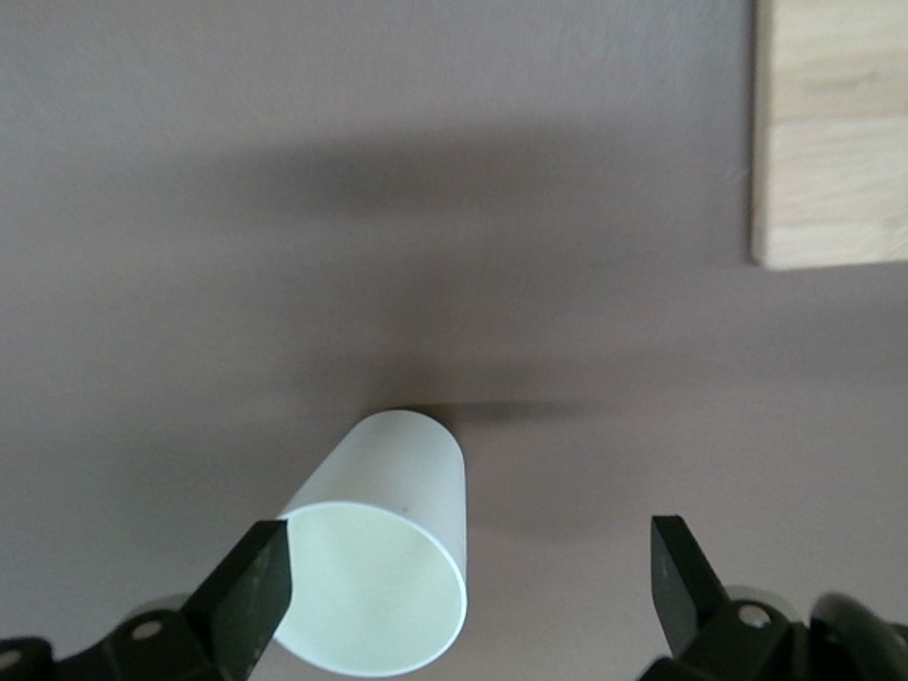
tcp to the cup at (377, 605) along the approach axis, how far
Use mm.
It's 68 mm.

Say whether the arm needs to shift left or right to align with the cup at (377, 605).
Left!

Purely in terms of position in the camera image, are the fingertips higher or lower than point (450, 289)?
In the camera image, the fingertips appear lower than point (450, 289).

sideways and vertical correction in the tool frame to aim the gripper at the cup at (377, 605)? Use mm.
You'd move 41 mm to the left and 67 mm down.

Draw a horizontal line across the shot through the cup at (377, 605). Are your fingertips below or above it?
The fingertips appear above the cup at (377, 605) in the shot.

